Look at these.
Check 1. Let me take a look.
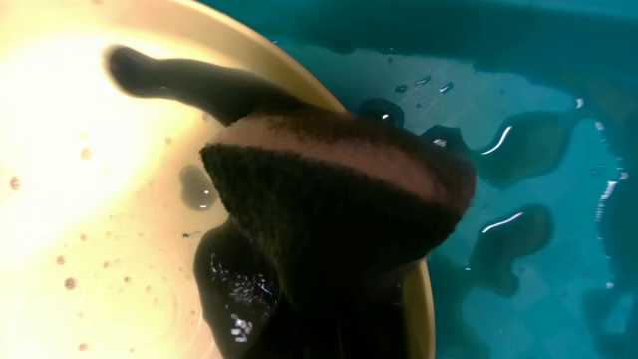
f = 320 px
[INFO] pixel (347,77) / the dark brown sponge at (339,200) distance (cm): 4.0
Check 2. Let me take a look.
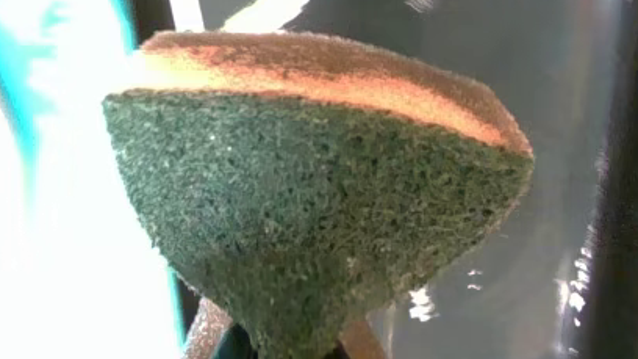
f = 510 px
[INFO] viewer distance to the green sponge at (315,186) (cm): 6.7
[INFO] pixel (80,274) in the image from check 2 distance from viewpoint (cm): 26.3
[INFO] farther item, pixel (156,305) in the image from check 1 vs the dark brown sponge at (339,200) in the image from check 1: pixel (156,305) in the image from check 1
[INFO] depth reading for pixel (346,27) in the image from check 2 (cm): 19.9
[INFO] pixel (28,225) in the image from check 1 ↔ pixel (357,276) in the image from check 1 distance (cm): 10.8
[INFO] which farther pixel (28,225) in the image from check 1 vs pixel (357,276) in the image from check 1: pixel (28,225) in the image from check 1
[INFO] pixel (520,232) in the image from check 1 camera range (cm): 9.7
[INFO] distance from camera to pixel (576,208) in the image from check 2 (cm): 22.3
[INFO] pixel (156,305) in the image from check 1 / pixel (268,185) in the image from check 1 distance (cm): 6.6
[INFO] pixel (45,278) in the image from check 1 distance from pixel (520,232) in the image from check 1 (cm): 15.4
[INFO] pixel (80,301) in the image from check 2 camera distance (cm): 27.0
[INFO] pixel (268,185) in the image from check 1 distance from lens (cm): 7.5
